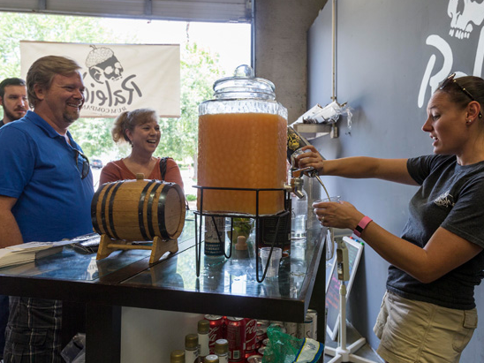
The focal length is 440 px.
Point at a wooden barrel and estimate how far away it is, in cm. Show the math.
Pixel: (139, 209)
Endpoints: (91, 209), (184, 210)
Apparent size = sqrt((184 - 91)^2 + (210 - 209)^2) = 93 px
Actual size: about 24.8 cm
Distance from the camera = focal length * actual size / apparent size = 440 * 24.8 / 93 = 117.3 cm
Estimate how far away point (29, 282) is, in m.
1.038
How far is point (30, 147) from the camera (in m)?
1.578
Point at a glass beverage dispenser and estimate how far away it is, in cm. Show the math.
Pixel: (242, 146)
Endpoints: (240, 213), (244, 64)
Apparent size = sqrt((244 - 240)^2 + (213 - 64)^2) = 149 px
Actual size: about 36.4 cm
Distance from the camera = focal length * actual size / apparent size = 440 * 36.4 / 149 = 107.5 cm
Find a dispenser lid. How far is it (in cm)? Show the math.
Pixel: (244, 86)
Endpoints: (213, 85), (274, 86)
Apparent size = sqrt((274 - 213)^2 + (86 - 85)^2) = 61 px
Actual size: about 16.1 cm
Distance from the camera = focal length * actual size / apparent size = 440 * 16.1 / 61 = 116.1 cm
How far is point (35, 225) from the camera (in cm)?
158.8
